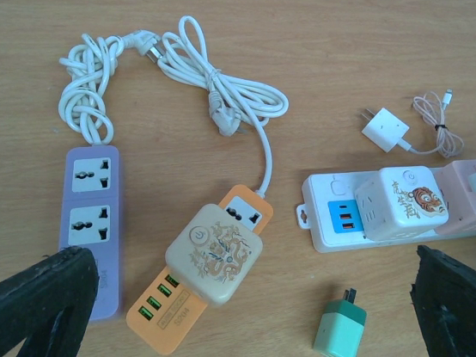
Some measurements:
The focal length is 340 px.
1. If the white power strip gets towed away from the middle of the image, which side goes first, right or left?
right
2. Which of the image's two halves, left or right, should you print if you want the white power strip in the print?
right
